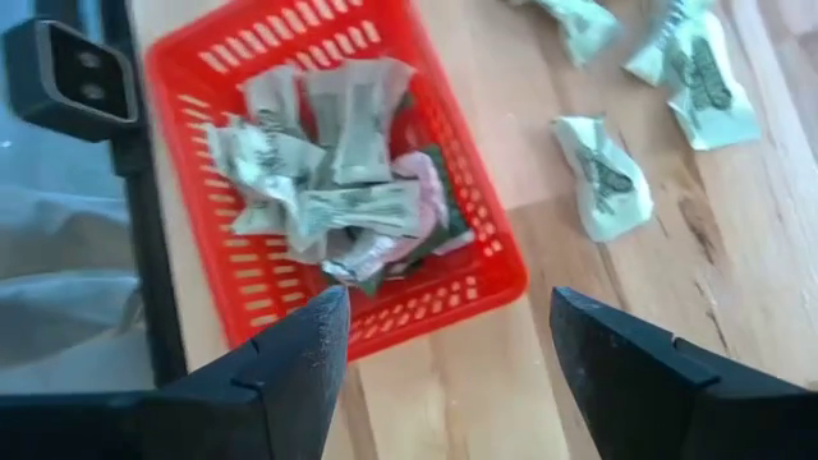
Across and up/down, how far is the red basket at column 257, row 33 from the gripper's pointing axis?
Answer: 8.1 centimeters left, 7.3 centimeters up.
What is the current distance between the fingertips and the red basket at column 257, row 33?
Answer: Approx. 15.2 centimeters.
